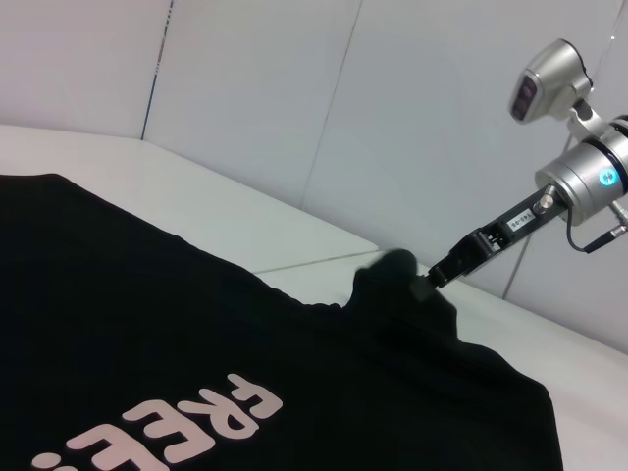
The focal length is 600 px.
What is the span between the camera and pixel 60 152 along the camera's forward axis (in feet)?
2.93

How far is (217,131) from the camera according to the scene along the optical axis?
1.10 meters

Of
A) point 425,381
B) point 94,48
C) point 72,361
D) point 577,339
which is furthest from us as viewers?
point 94,48

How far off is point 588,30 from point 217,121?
0.62m

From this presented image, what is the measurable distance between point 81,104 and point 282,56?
1.174 ft

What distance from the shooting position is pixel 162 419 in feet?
1.19

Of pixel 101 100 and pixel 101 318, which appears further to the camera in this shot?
pixel 101 100

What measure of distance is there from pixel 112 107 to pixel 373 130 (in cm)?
48.4

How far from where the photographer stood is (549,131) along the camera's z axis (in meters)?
0.83

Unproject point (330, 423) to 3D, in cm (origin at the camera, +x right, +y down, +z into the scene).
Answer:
(1.6, 12.7, 41.3)

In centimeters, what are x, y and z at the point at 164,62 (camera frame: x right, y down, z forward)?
(-26.6, -33.1, 112.5)

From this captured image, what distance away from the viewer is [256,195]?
102.6 centimetres

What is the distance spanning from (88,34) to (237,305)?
2.208 feet

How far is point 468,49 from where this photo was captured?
0.87m

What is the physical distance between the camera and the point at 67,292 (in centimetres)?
48.4

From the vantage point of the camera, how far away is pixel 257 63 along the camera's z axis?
1.04 metres

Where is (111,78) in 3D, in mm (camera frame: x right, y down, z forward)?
(-346, -286, 1068)

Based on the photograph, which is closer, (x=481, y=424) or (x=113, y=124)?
(x=481, y=424)

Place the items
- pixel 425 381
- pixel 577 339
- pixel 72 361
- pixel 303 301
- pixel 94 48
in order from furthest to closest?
1. pixel 94 48
2. pixel 577 339
3. pixel 303 301
4. pixel 425 381
5. pixel 72 361

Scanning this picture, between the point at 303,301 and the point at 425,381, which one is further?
the point at 303,301

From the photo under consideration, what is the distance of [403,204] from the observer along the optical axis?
0.95m

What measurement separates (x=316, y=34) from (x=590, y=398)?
678 millimetres

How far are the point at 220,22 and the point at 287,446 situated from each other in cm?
86.7
